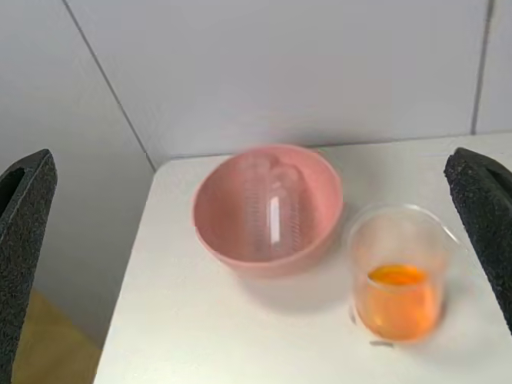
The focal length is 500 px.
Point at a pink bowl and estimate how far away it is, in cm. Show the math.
Location: (217, 205)
Edges: (193, 210), (342, 210)
Size in pixels = 342 - 193 = 149 px
True size ~ 14.9 cm
Distance from the camera = focal length * true size / size in pixels = 500 * 14.9 / 149 = 50.0 cm
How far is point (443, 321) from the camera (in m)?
0.444
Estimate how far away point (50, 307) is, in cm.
152.8
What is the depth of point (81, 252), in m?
0.916
